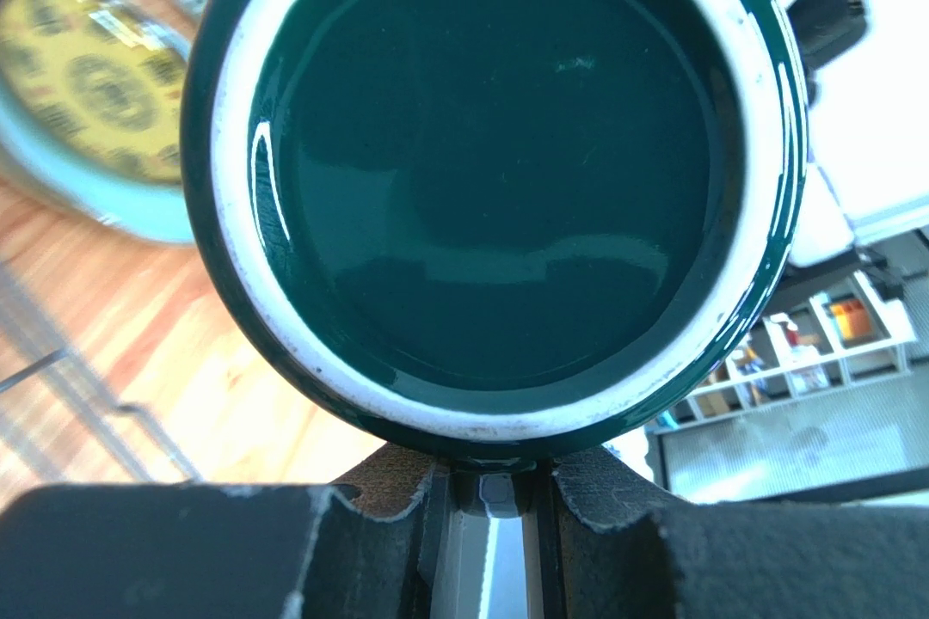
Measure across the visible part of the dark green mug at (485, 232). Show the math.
Actual size ≈ 8.7 cm
Opposite edges: (194, 232), (791, 232)
Size in pixels = 791 - 194 = 597 px
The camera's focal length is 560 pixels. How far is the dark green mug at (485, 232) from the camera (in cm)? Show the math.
Distance = focal length × actual size / size in pixels = 560 × 8.7 / 597 = 8.2 cm
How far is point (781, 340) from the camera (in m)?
4.711
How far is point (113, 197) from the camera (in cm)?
34.5
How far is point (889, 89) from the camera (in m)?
0.761
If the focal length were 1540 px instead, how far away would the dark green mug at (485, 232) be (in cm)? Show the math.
Distance = focal length × actual size / size in pixels = 1540 × 8.7 / 597 = 22.4 cm
